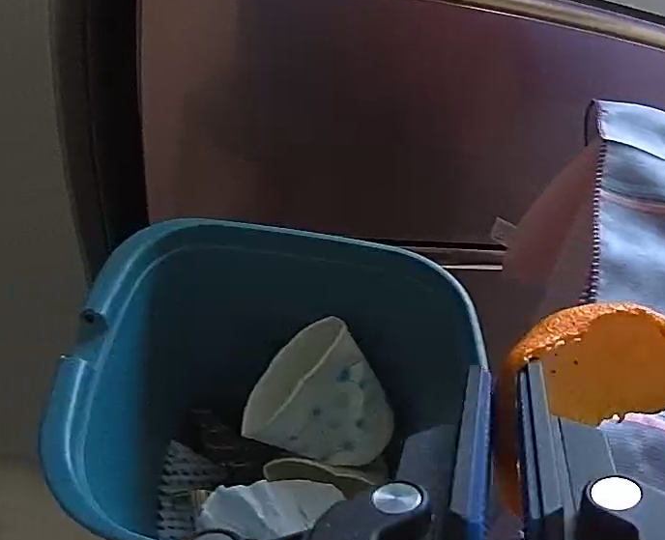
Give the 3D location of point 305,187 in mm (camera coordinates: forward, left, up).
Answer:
(628, 29, 86)

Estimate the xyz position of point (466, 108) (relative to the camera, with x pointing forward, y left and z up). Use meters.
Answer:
(0.564, -0.129, 0.160)

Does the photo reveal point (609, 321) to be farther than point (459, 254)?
No

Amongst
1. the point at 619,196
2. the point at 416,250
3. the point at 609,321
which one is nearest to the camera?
the point at 609,321

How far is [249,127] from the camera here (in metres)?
0.574

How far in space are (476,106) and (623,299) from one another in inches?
14.18

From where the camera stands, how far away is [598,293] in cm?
25.1

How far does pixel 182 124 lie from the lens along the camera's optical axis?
0.567m

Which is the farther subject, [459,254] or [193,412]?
[459,254]

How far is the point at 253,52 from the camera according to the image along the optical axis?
515 millimetres

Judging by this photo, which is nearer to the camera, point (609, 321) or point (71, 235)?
point (609, 321)

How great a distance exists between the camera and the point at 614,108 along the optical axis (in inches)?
15.00

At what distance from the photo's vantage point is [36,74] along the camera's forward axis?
1.380 feet

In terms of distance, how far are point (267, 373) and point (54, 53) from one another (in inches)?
11.66

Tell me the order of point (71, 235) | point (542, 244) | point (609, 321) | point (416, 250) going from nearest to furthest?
point (609, 321) < point (542, 244) < point (71, 235) < point (416, 250)

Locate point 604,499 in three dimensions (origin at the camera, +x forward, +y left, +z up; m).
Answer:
(0.072, -0.036, -0.033)

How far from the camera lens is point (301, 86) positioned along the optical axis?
542mm

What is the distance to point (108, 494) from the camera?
26.2 cm

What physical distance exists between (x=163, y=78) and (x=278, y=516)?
400 mm

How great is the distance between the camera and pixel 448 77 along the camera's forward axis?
53.8 centimetres

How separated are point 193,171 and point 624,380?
0.541 metres

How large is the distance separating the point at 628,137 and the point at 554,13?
21.0 cm

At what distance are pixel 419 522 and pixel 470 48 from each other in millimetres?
512
